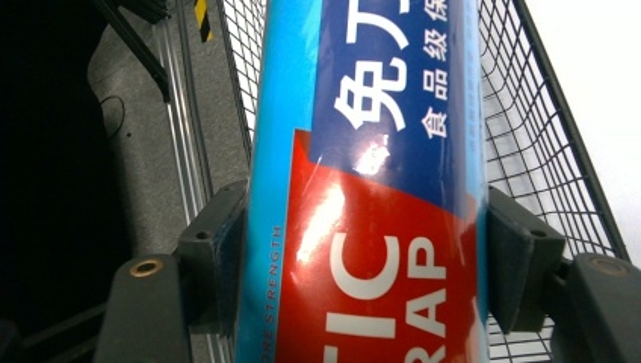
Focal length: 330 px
Depth ordering question: the spot at pixel (430, 31) in front of the spot at pixel (89, 248) relative to the camera? Reply YES or NO.
YES
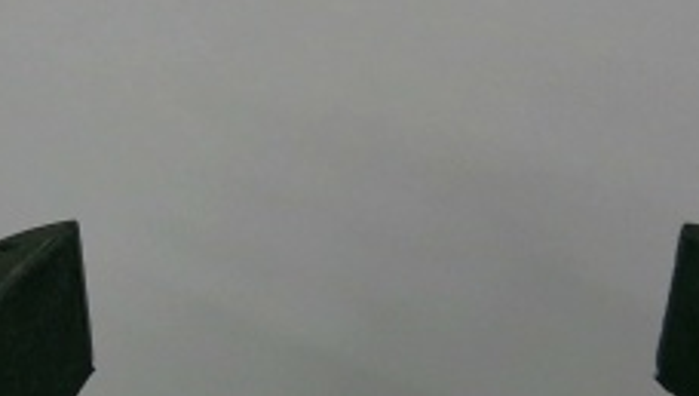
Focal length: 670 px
Depth ordering question: the spot at pixel (562, 391) in front of the spot at pixel (234, 26) relative to the camera? Reply YES or NO.
YES
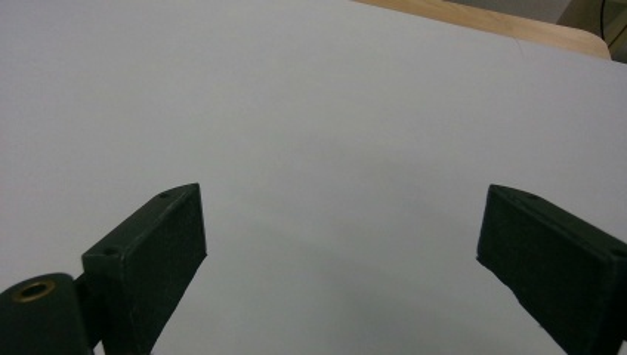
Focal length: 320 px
Depth ordering question: the spot at pixel (425, 80) in front of the spot at pixel (473, 181) relative to the camera? Reply YES or NO.
NO
